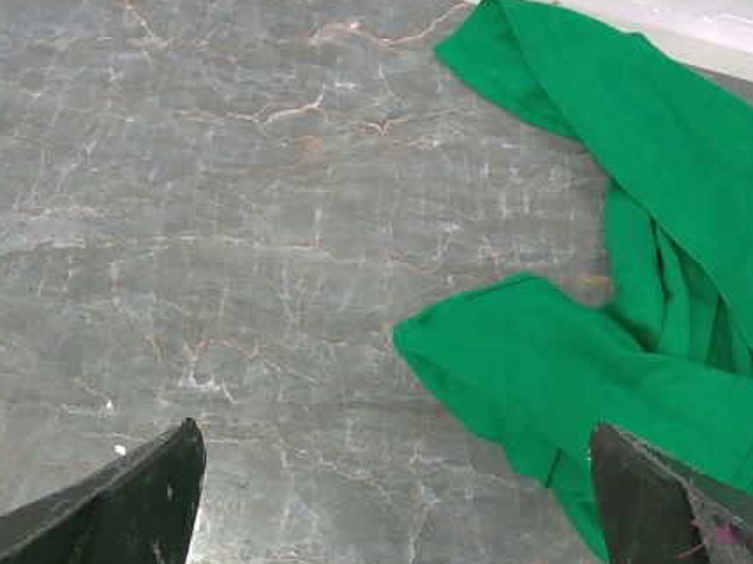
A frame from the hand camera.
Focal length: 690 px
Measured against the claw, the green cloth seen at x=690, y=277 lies right.
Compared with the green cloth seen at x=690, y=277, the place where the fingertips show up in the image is lower.
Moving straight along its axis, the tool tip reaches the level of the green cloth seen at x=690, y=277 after 185 millimetres.
